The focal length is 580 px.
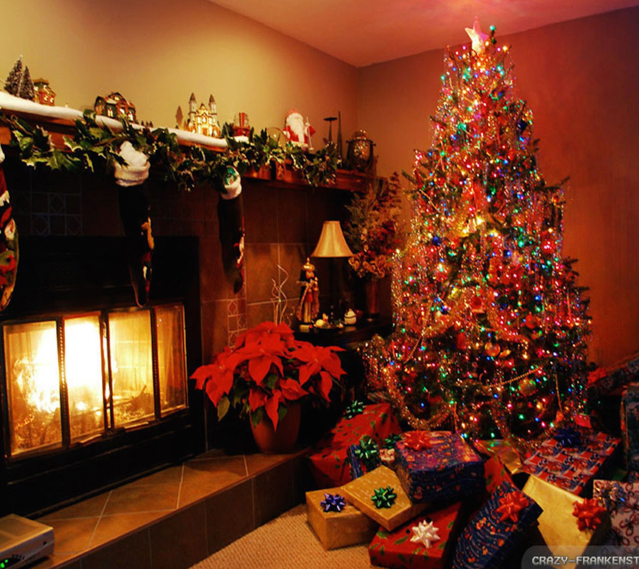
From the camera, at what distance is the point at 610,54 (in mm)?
3393

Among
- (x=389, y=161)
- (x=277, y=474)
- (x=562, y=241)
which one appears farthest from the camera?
(x=389, y=161)

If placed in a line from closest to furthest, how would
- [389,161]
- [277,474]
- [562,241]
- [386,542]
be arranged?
1. [386,542]
2. [277,474]
3. [562,241]
4. [389,161]

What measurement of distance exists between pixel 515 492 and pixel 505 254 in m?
1.16

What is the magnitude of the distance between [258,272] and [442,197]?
1084mm

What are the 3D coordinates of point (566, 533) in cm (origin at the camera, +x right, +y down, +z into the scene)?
(87, 88, 205)

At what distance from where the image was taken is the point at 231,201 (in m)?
2.74

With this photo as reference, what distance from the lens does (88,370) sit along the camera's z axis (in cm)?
250

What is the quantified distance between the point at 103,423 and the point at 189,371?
0.49 metres

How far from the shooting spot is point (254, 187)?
3238 mm

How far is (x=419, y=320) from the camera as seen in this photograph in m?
3.01

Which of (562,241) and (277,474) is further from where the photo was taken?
(562,241)

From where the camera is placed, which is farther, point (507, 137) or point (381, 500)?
point (507, 137)

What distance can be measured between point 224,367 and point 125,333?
473 millimetres

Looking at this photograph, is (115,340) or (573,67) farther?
(573,67)

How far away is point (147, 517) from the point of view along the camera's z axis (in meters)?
2.21

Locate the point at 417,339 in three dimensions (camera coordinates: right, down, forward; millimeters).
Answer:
(507, 286, 3021)

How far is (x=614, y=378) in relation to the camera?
116 inches

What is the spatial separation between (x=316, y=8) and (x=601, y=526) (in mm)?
2827

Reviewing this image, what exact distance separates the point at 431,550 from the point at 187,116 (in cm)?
226

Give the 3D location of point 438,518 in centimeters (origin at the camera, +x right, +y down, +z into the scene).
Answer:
(46, 91, 226)

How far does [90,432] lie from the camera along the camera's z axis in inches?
98.7

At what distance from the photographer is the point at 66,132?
213cm
